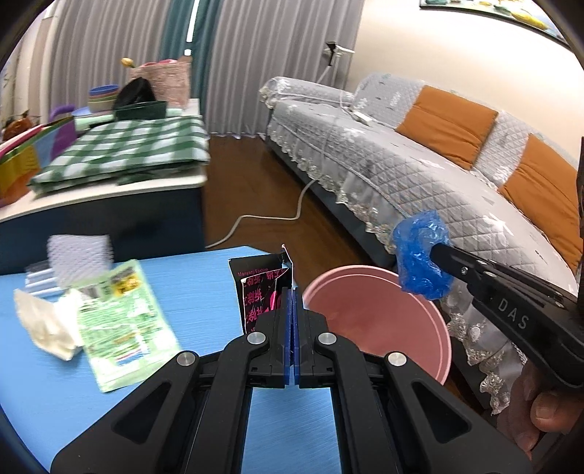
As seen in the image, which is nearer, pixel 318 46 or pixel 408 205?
pixel 408 205

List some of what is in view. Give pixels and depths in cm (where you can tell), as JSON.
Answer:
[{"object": "crumpled white tissue", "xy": [44, 325]}, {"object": "green packet", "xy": [121, 320], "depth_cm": 16.0}, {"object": "blue table", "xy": [204, 269], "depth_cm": 25.3}]

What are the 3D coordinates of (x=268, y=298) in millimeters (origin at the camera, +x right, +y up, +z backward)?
(-15, -37, -132)

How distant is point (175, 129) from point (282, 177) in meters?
0.98

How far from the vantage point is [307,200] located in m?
1.08

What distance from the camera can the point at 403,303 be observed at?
14.01 inches

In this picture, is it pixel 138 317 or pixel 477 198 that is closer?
pixel 138 317

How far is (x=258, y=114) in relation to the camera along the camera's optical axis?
1.84 metres

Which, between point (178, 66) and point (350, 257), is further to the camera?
point (350, 257)

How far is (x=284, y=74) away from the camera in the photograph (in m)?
1.68

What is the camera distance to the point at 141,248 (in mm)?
230

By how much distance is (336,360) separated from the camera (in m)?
0.07

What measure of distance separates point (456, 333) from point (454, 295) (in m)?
0.10

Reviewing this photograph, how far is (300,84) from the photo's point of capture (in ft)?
4.38

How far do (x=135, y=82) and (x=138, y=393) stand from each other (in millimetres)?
708

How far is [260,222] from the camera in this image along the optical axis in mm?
870

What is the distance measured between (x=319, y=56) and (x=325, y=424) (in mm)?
2388

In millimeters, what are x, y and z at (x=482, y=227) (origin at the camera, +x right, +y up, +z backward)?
(420, 23, -363)
